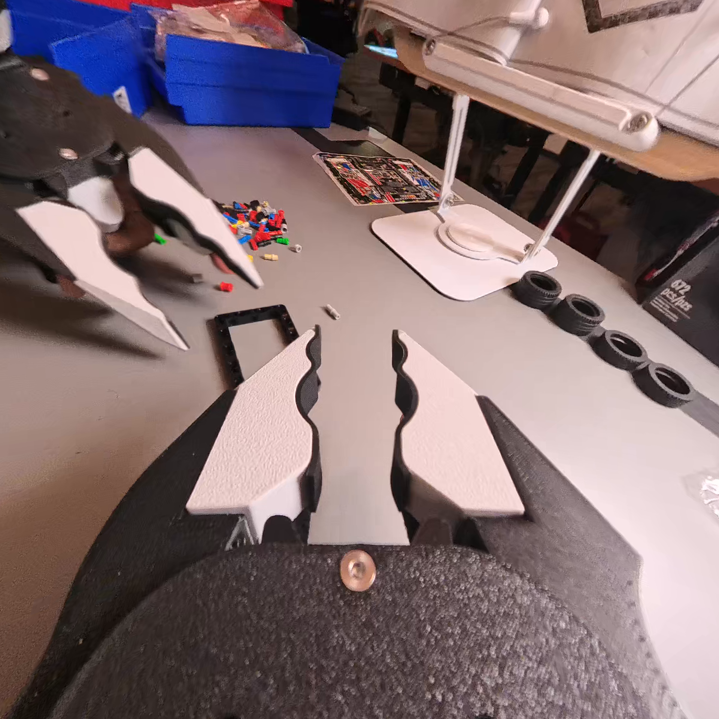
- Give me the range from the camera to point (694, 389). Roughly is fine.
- It's roughly 11 in from the lens.
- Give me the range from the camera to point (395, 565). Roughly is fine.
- It's roughly 2 in from the lens.
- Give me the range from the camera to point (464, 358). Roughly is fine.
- It's roughly 10 in from the lens.
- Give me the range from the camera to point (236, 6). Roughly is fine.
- It's roughly 21 in from the lens.
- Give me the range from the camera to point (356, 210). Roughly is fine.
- It's roughly 16 in from the lens.
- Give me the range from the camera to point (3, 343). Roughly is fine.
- It's roughly 8 in from the lens.
